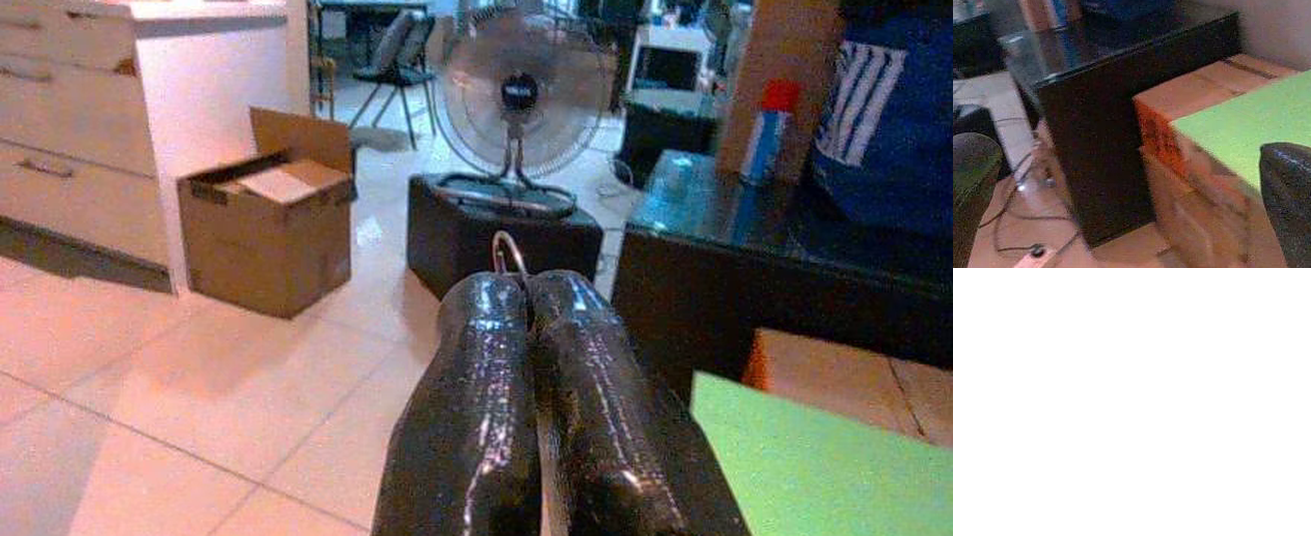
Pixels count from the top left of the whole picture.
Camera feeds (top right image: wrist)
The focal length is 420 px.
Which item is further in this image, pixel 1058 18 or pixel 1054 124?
pixel 1058 18

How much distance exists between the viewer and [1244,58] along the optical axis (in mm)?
1022

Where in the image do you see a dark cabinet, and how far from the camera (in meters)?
[1120, 90], 0.968 meters

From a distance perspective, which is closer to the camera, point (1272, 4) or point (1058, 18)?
point (1272, 4)

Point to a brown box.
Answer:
(1198, 164)

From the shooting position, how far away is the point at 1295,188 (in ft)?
0.302

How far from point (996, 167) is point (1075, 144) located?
889 mm

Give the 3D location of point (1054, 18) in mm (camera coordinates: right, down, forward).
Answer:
(-223, -331, 1181)

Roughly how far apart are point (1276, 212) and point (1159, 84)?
3.017ft

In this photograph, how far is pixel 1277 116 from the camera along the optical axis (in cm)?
64.0

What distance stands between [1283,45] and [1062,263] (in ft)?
2.579

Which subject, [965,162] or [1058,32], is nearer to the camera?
[965,162]

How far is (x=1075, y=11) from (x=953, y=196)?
47.60 inches

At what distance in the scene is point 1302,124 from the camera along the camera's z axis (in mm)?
614

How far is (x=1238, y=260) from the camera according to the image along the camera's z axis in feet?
2.623

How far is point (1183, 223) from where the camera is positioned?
978 millimetres

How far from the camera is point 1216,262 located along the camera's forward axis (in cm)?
89.1

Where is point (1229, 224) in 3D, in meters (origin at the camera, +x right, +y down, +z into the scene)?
(0.172, 0.163, 0.774)

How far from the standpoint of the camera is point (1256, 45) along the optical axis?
3.365 feet
